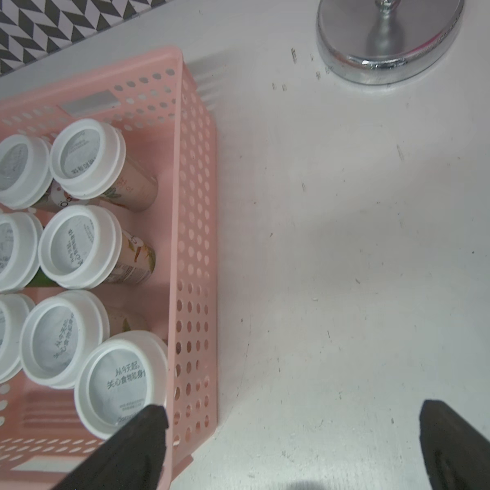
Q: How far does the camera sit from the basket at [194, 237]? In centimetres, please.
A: 24.6 cm
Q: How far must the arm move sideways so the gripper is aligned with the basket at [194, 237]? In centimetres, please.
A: left by 7.3 cm
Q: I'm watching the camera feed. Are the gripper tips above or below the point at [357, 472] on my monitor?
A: above
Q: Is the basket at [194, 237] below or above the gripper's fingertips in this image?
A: above
